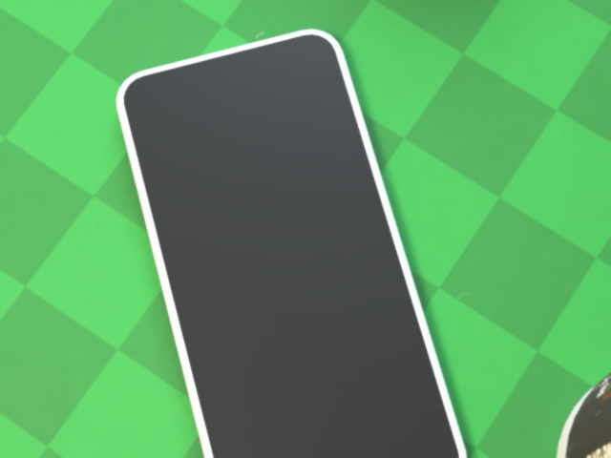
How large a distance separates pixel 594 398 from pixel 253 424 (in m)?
0.097

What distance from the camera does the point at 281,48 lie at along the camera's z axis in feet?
1.356

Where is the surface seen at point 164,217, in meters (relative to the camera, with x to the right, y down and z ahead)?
(-0.042, -0.004, 0.398)

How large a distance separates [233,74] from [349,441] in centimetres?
11.9

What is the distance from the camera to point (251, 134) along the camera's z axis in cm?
40.5

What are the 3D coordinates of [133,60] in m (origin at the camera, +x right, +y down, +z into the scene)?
(-0.055, -0.054, 0.421)

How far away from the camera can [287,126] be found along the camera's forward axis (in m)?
0.406

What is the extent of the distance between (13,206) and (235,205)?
0.228 ft

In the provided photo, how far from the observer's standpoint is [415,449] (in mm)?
377

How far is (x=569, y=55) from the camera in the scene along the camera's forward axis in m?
0.421

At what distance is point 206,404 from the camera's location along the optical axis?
0.381 metres

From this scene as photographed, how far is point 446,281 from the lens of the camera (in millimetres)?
400

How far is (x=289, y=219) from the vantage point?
1.303 ft

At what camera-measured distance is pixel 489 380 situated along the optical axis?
39.1cm

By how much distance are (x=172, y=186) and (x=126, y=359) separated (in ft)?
0.176

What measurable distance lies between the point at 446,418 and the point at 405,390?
1.4 centimetres

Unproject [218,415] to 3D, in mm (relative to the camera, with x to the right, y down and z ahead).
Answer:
(-25, 54, 380)
